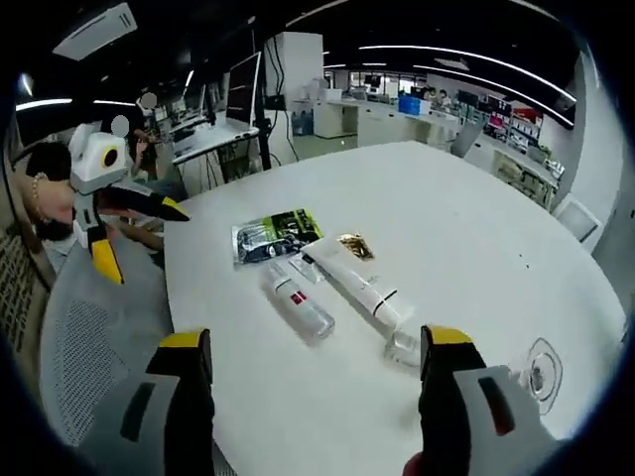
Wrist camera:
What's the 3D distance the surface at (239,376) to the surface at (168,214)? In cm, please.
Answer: 22.7cm
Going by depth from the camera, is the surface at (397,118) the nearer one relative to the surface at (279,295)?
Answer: no
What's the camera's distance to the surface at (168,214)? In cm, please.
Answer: 23.6cm
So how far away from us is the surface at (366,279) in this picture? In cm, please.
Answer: 26.0cm
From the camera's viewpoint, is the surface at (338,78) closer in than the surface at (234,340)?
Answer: no
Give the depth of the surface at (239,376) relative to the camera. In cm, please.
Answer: 18.6cm
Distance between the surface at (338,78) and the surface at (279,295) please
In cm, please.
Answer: 595.6cm
